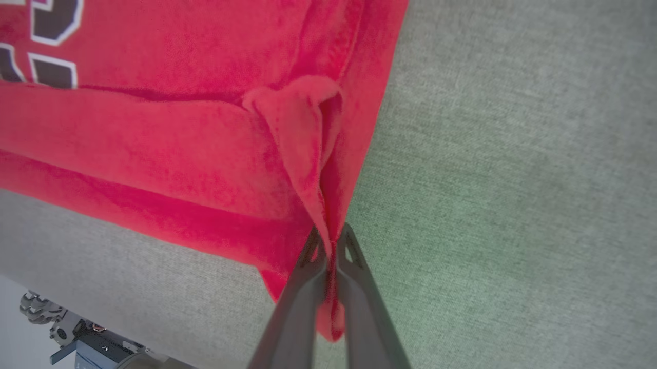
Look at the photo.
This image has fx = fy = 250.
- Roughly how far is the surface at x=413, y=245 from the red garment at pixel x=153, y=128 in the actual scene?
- approx. 11.9 centimeters
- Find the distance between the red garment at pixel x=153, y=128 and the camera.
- approx. 10.4 centimeters
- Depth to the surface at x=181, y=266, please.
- approx. 13.0 centimeters
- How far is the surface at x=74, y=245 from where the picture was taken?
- approx. 14.2 centimeters
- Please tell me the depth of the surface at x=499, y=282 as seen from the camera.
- approx. 10.2 centimeters
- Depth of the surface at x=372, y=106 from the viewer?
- approx. 9.3 centimeters
